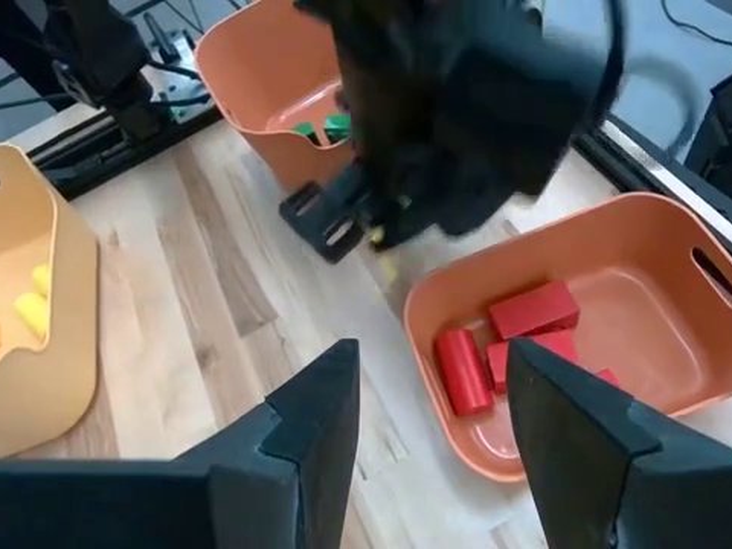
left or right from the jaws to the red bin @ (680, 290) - right
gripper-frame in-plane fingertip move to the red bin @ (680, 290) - 21 cm right, 8 cm down
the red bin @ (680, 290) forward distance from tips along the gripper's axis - 23 cm
